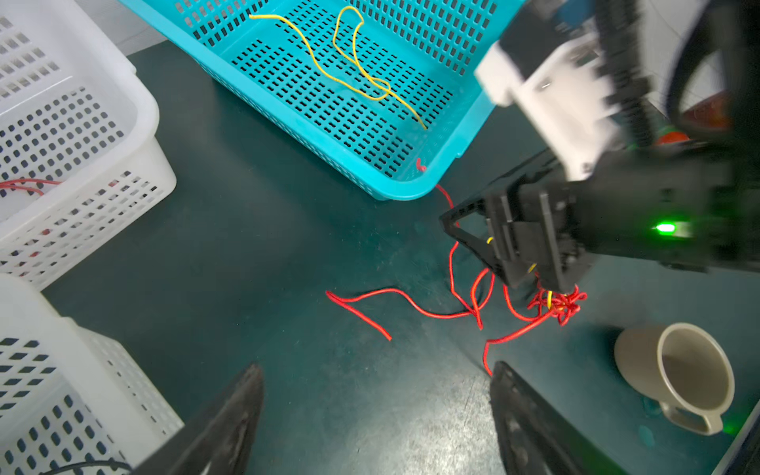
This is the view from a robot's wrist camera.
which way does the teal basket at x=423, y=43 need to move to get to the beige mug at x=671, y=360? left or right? right
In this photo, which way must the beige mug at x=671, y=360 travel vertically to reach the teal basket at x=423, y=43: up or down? up
